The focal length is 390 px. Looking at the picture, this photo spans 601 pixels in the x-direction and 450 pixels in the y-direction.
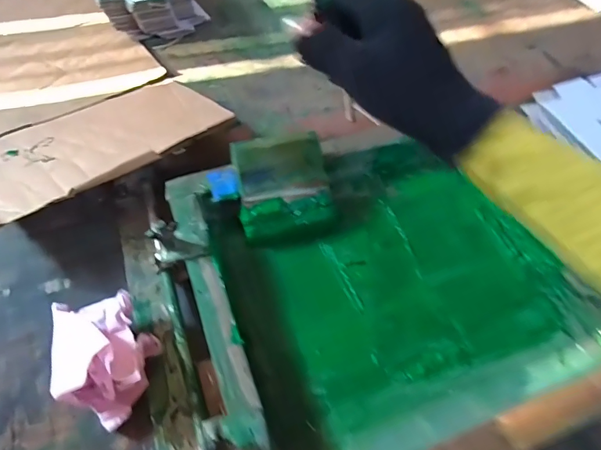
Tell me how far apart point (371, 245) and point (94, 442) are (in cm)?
32.8

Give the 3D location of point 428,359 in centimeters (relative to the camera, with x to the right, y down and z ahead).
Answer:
(12.3, 13.0, 39.4)

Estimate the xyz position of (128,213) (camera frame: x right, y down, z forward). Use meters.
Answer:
(-0.204, -0.014, 0.448)

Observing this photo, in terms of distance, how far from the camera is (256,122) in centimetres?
56.4

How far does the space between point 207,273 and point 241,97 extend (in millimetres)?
320

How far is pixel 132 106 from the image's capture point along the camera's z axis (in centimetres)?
50.8

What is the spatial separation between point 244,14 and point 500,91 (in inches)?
18.84

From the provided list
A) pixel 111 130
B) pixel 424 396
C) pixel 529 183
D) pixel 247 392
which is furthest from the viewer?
pixel 111 130

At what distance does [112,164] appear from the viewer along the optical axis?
0.417 meters

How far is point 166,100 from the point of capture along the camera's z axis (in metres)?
0.515

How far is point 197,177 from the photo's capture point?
0.431 meters

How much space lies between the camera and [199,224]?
0.400 metres

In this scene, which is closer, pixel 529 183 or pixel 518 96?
pixel 529 183

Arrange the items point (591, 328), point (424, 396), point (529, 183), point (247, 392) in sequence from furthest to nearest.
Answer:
1. point (591, 328)
2. point (424, 396)
3. point (247, 392)
4. point (529, 183)

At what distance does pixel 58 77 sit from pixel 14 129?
0.113 metres

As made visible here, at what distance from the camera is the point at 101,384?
0.307 m

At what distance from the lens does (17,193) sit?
39.9cm

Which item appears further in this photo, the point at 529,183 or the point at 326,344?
the point at 326,344

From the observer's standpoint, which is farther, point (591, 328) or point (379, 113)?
point (591, 328)

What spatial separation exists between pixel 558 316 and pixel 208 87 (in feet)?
1.748

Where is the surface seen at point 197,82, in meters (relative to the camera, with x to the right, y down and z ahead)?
(-0.159, -0.218, 0.582)

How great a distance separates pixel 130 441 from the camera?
0.338m
